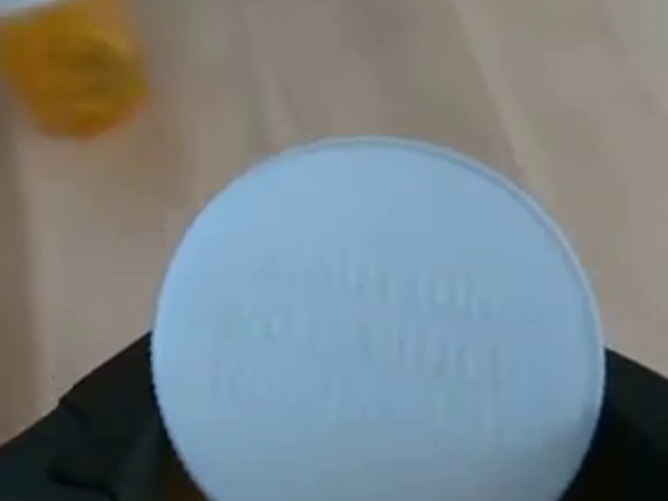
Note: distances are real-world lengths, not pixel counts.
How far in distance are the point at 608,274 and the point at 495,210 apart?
0.432 ft

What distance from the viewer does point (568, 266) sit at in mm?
79

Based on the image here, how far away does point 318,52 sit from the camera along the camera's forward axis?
0.227m

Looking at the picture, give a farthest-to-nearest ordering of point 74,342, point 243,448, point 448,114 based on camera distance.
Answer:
point 448,114 → point 74,342 → point 243,448

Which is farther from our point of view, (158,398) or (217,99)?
(217,99)

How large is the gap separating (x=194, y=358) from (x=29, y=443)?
0.055 ft

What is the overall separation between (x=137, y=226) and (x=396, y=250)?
141mm

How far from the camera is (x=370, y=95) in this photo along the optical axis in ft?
0.727

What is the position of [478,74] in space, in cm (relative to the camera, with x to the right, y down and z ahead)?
(4.2, -5.2, 22.4)

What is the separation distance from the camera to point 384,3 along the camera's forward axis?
0.234 metres

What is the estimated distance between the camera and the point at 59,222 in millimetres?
207

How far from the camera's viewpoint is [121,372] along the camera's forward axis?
0.269 ft

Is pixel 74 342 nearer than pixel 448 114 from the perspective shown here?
Yes

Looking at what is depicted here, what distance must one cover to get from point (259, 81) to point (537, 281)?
161mm

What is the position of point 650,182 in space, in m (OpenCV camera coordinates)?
(0.085, -0.019, 0.210)

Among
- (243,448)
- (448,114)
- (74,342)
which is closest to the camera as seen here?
(243,448)

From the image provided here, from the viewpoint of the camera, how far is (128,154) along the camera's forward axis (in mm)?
215

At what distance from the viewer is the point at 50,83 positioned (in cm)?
19.5

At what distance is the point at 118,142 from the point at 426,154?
15.4 centimetres

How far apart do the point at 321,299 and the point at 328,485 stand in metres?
0.017

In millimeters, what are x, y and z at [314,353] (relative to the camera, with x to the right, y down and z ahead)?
(-2, 10, 75)

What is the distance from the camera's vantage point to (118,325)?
0.196 m
